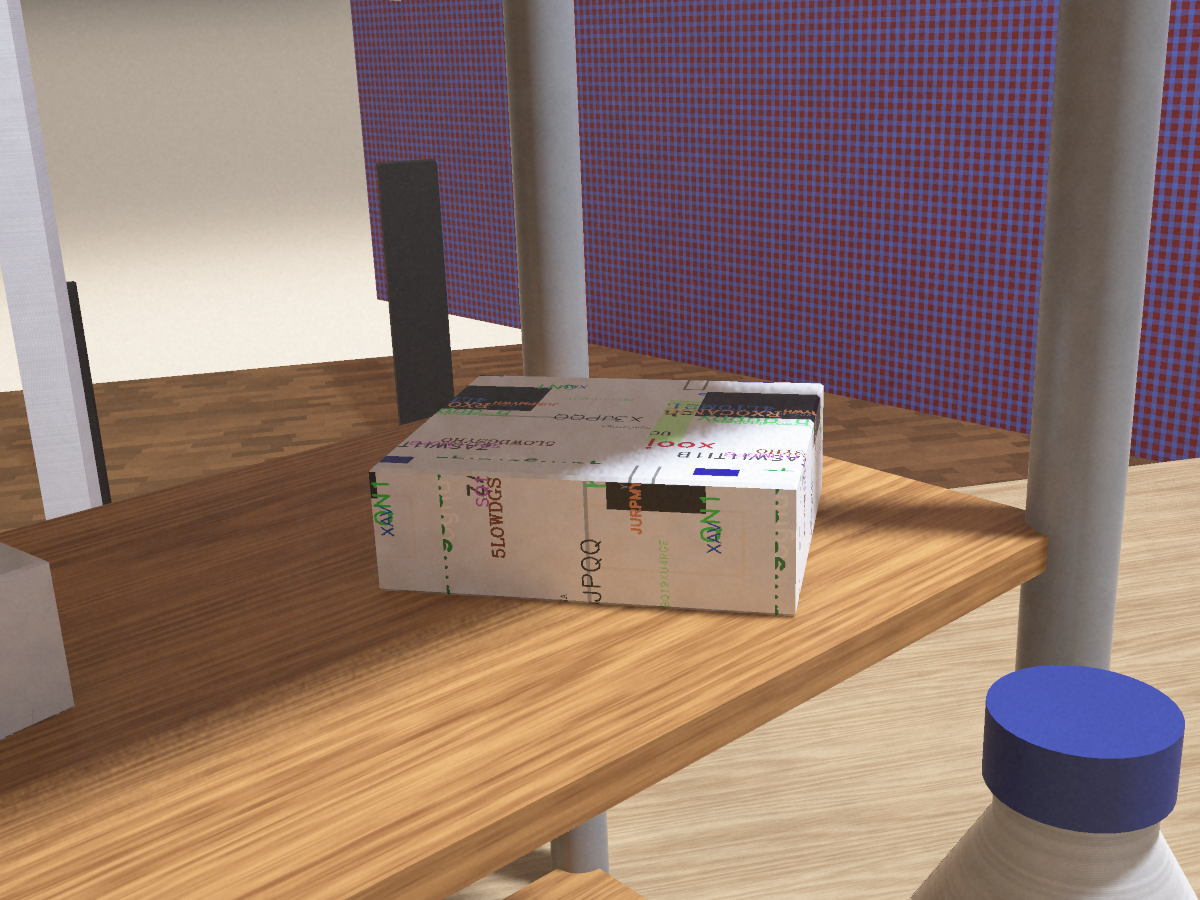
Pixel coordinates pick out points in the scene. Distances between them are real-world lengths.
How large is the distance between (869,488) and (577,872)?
22.2 centimetres

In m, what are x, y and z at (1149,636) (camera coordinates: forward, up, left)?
(0.667, -0.093, -0.273)

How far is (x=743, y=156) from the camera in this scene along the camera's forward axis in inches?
164.45

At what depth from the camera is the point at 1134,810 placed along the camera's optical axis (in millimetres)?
204

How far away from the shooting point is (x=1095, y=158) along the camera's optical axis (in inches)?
10.80

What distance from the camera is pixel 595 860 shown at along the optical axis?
489 mm

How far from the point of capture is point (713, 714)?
0.770 feet

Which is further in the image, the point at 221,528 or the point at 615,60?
the point at 615,60

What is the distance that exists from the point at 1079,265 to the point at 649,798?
1.086ft

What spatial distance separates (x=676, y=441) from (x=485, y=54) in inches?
191.45

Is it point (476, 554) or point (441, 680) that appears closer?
point (441, 680)

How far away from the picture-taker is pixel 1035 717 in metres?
0.213

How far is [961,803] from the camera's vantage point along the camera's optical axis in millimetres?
536

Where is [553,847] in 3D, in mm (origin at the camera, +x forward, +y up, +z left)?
(491, -145, 17)

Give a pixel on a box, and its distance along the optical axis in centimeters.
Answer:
(607,493), 26.8 centimeters

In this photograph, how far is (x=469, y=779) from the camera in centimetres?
21.6

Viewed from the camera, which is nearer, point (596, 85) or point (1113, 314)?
point (1113, 314)

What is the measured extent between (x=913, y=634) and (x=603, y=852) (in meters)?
0.252
